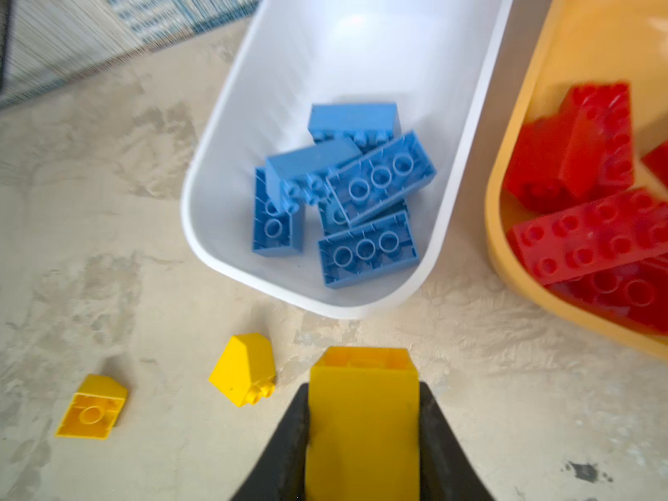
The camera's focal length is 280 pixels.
If I want to set a napkin beside the red lego at pixel (617, 230) on the side facing the yellow lego at pixel (244, 373), which side of the red lego at pixel (617, 230) is that in the image, right or left? Answer: left
If the image is revealed gradually from the bottom up, which of the red lego at pixel (617, 230) or the yellow lego at pixel (244, 373) appears last? Answer: the red lego
Would sliding the yellow lego at pixel (244, 373) leftward in the image start closing the horizontal gap to the red lego at pixel (617, 230)? Answer: no
